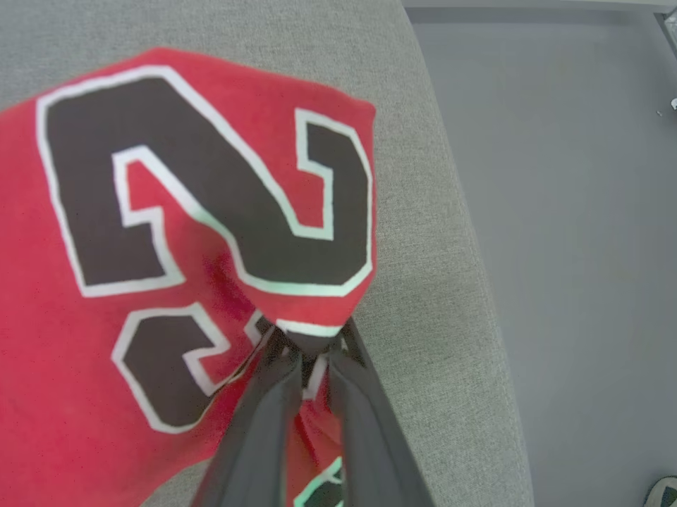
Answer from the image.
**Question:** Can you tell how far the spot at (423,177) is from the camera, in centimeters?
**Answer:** 22.7 centimeters

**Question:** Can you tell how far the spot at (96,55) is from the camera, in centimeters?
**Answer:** 20.1 centimeters

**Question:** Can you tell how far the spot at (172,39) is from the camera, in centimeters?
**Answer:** 21.5 centimeters

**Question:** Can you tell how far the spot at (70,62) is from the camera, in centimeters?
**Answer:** 19.6 centimeters

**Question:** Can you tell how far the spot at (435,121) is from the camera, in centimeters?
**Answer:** 24.5 centimeters

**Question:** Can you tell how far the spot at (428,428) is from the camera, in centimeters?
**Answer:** 20.5 centimeters

